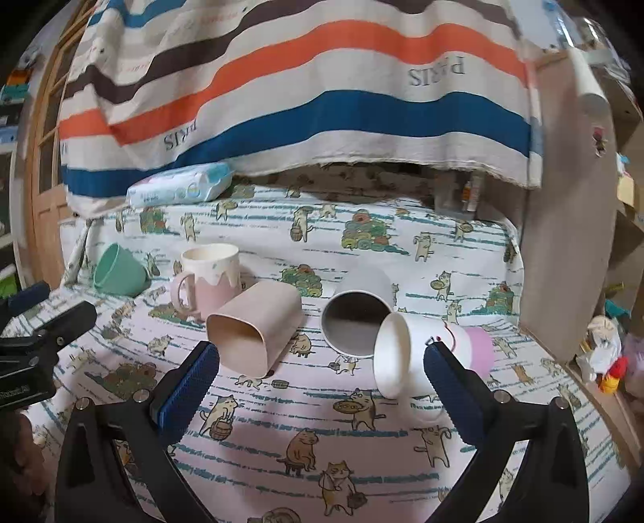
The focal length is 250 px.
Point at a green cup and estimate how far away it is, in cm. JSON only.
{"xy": [119, 272], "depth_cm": 33.3}
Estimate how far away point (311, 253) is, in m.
0.382
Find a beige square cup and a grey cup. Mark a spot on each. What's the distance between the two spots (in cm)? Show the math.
Beige square cup: at (257, 326), depth ≈ 20.5 cm
Grey cup: at (358, 315), depth ≈ 32.3 cm
Difference in the image plane ≈ 10.5 cm
Depth difference = 32.3 − 20.5 = 11.8 cm
Distance = √(difference in the image plane² + depth difference²) = √(10.5² + 11.8²) = 15.8 cm
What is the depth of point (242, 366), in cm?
23.8
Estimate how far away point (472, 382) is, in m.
0.070
